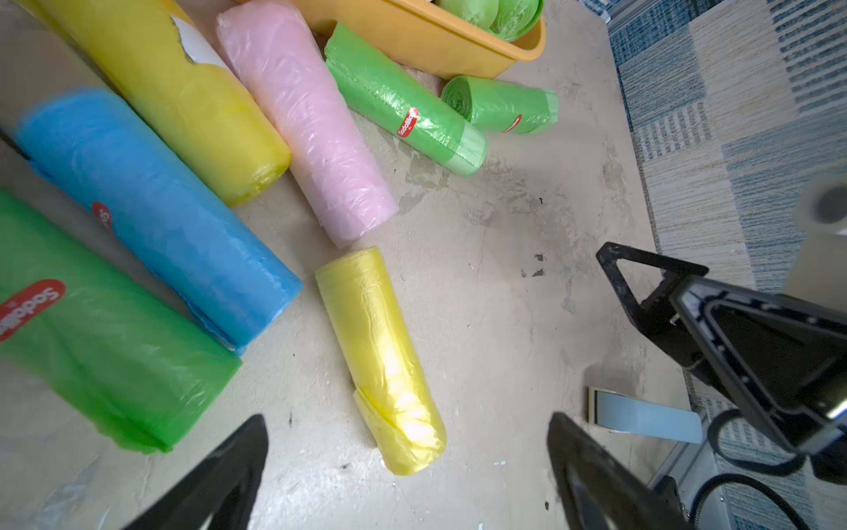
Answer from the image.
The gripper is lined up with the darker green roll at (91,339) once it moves 11.9 centimetres left and 1.2 centimetres up.
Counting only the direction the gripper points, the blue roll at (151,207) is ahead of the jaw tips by 6.0 centimetres.
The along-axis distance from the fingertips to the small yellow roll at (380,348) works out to 7.2 centimetres.
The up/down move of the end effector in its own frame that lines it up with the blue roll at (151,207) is 4.9 centimetres up.
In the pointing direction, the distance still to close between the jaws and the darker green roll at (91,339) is 2.4 centimetres.
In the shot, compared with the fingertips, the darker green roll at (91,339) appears higher.
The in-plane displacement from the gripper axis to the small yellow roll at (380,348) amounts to 1.8 centimetres left and 3.7 centimetres down.
